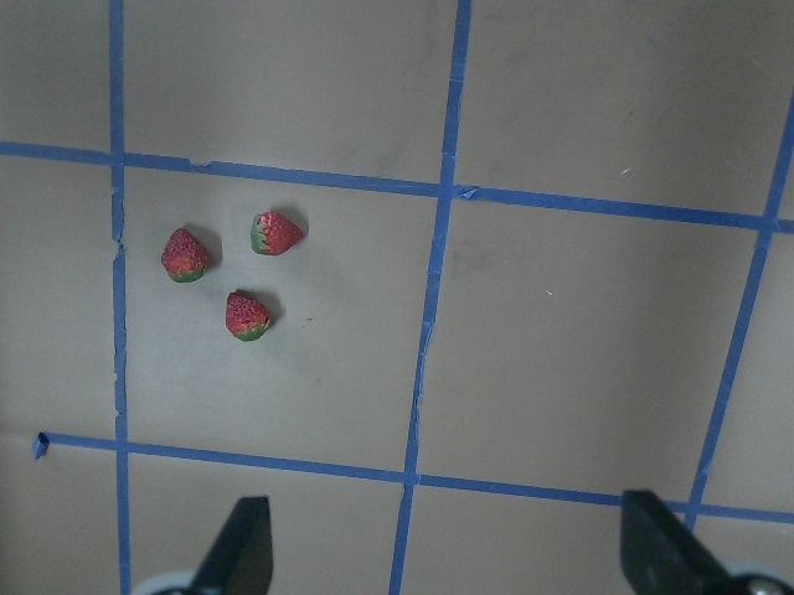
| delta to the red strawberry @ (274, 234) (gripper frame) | 102 millimetres to the left, 77 millimetres up, 252 millimetres forward |
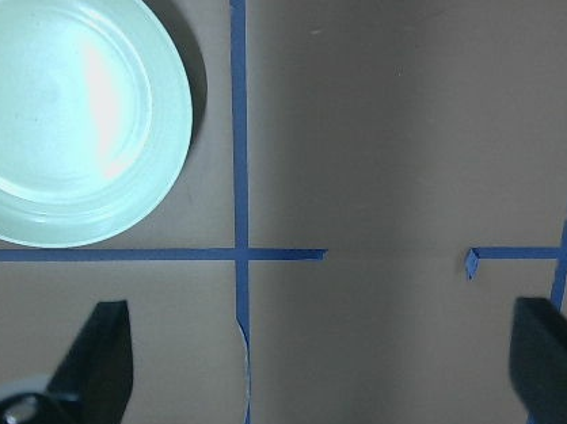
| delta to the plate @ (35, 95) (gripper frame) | 174 millimetres to the left, 27 millimetres up, 265 millimetres forward |
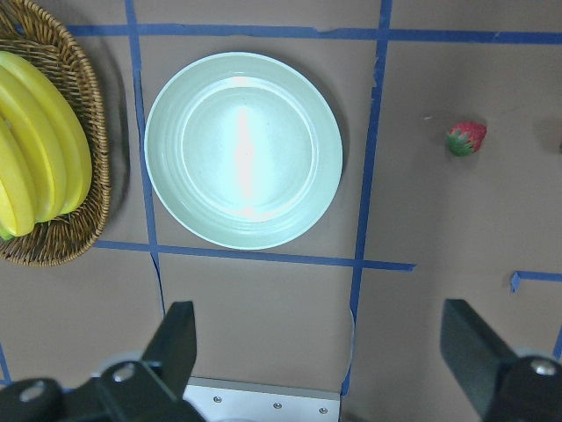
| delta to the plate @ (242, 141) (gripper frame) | 63 millimetres to the left, 53 millimetres up, 273 millimetres forward |
